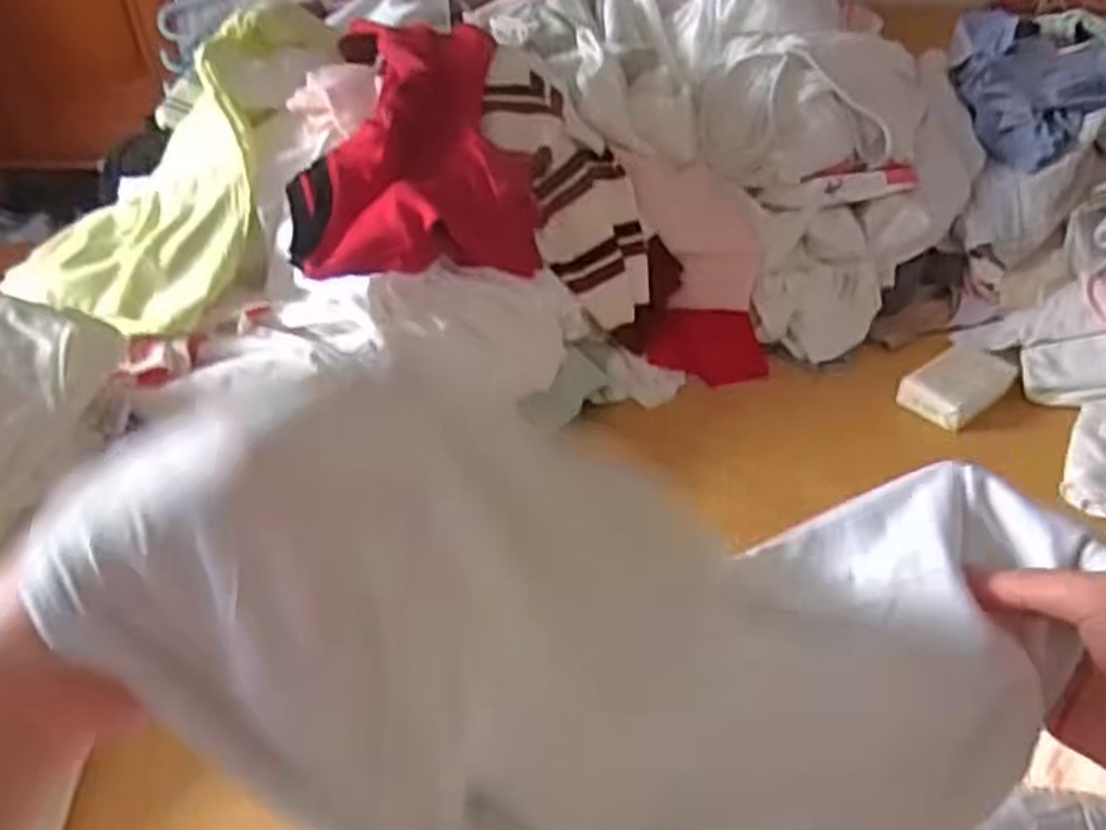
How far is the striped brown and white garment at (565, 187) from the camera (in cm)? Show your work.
Opposite edges: (502, 45), (632, 323)
Real size ≈ 28.9 cm
Apparent size = √((632 - 502)² + (323 - 45)²) = 307 px
Focal length ≈ 930 px
Distance = focal length × real size / apparent size = 930 × 28.9 / 307 = 87.5 cm
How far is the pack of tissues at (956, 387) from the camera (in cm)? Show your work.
Opposite edges: (895, 400), (1018, 369)
Real size ≈ 11.9 cm
Apparent size = √((1018 - 895)² + (400 - 369)²) = 127 px
Distance = focal length × real size / apparent size = 930 × 11.9 / 127 = 87.1 cm
